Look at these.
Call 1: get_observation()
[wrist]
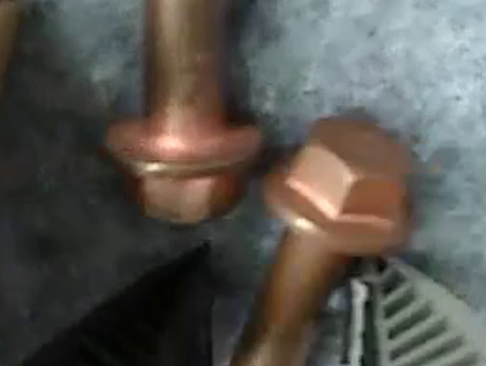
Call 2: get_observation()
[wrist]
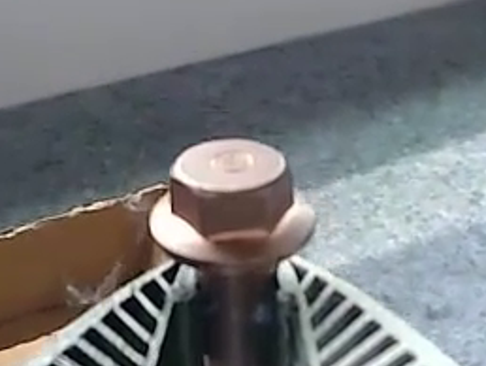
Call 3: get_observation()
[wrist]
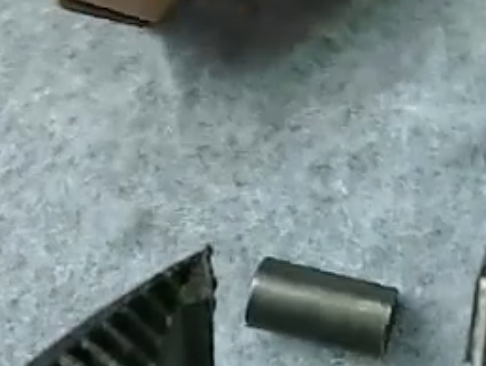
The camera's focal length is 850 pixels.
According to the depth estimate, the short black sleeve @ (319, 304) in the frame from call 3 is 19.6 centimeters from the camera.
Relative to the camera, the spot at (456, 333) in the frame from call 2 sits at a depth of 38.7 centimeters.
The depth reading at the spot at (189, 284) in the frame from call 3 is 12.3 centimeters.
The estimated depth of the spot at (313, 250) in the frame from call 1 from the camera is 11.0 centimeters.
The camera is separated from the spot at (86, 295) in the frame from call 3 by 23.1 centimeters.
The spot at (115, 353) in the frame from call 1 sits 10.5 centimeters from the camera.
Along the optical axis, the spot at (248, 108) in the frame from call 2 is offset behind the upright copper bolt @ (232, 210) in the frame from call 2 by 43.2 centimeters.
